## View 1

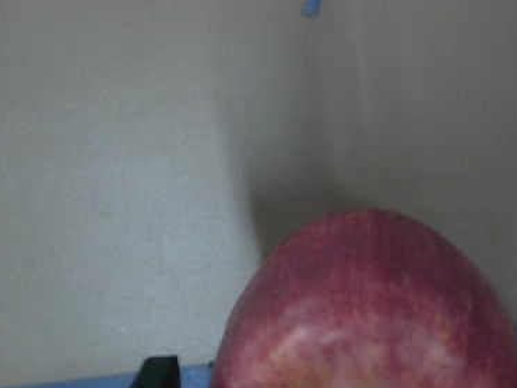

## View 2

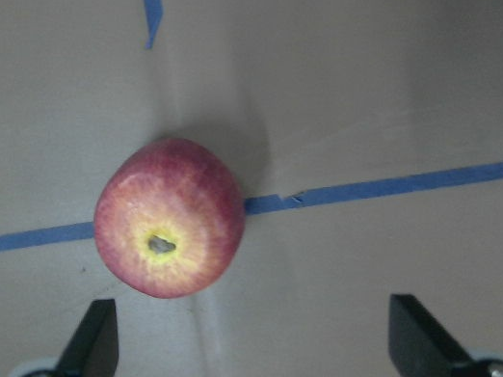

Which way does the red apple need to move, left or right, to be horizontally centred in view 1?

left

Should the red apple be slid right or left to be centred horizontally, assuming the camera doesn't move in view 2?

right

